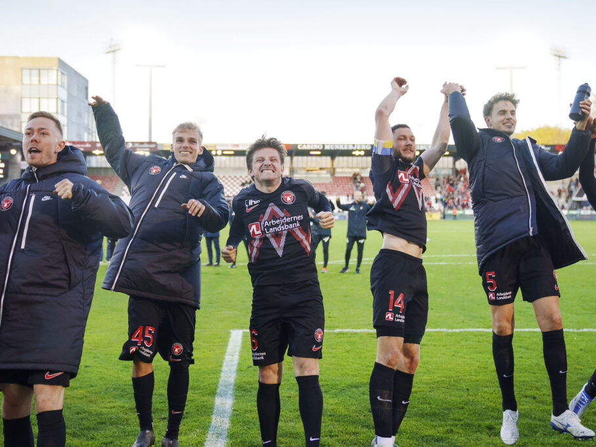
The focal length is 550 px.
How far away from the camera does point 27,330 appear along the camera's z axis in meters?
2.81

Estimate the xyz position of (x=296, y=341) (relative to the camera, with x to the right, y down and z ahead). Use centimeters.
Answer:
(-1, 78, 361)

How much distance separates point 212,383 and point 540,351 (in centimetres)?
379

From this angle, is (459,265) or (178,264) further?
(459,265)

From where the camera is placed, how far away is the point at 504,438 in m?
3.87

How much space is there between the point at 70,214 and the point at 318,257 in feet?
47.9

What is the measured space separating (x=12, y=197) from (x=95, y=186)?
44 cm

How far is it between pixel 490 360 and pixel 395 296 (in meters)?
2.90

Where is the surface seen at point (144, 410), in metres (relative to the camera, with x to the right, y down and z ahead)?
(-1.11, 1.35, 3.93)

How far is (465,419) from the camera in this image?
4302 millimetres

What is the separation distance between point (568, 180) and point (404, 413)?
195ft

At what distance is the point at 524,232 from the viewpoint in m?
4.07

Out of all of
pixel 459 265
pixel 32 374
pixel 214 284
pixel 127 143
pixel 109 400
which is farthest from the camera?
pixel 127 143

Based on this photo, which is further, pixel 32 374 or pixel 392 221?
pixel 392 221

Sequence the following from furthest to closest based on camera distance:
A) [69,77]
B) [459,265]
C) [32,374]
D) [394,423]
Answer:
[69,77] > [459,265] > [394,423] > [32,374]

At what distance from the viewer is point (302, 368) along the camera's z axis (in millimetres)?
3572

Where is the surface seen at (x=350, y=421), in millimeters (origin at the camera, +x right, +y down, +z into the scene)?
(412, 1538, 4294)

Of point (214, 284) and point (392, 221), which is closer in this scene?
point (392, 221)

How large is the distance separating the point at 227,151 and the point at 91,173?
16142 mm

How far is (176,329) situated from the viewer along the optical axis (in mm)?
4040

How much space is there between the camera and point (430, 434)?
13.2ft

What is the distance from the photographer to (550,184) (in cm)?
5956

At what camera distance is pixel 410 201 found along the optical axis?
3.96 meters
